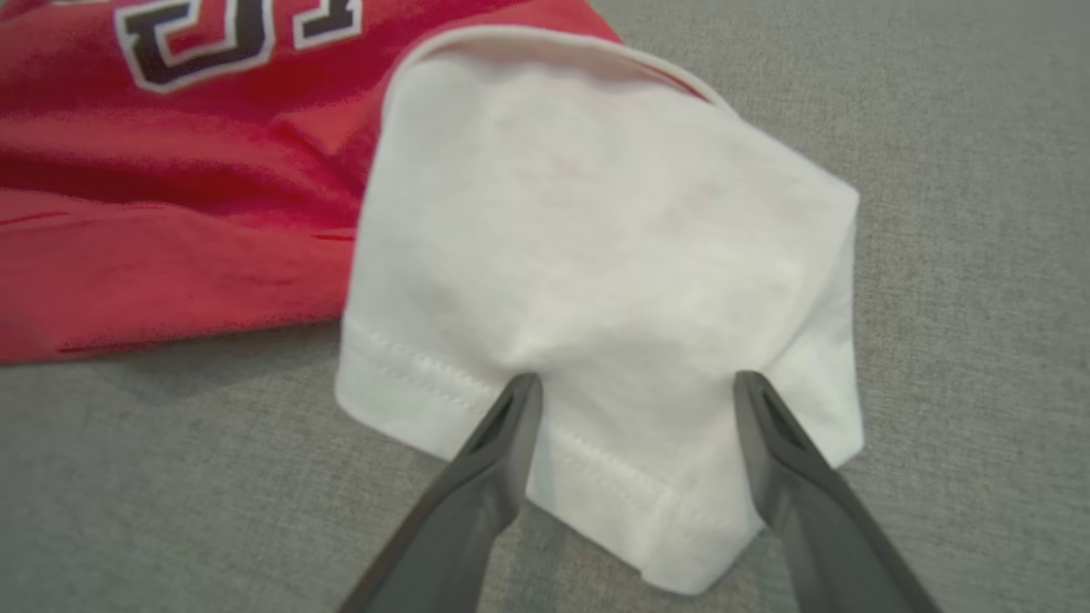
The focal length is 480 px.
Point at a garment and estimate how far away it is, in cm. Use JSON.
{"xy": [603, 246], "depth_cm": 10.3}
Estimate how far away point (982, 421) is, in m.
0.12
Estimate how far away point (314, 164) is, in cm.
14.2
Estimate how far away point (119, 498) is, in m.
0.13
